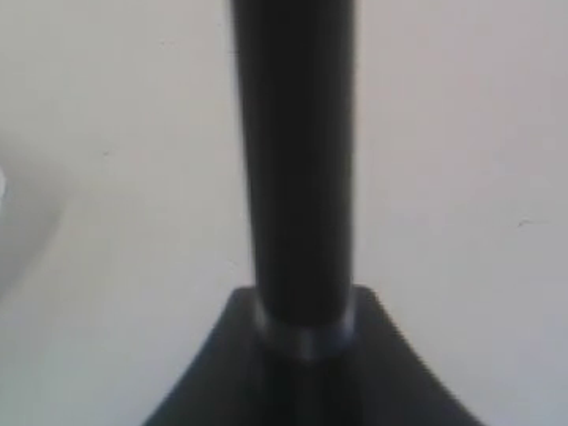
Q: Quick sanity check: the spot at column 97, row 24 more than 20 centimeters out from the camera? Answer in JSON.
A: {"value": true}
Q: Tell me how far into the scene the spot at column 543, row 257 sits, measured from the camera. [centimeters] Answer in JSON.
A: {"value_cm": 38.1}
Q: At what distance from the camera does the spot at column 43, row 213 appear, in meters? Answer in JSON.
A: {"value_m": 0.421}
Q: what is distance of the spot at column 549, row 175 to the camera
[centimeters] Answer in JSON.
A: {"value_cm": 41.0}
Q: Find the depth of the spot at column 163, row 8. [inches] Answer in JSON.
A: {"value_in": 20.6}
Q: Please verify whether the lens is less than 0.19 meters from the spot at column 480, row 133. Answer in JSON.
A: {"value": false}
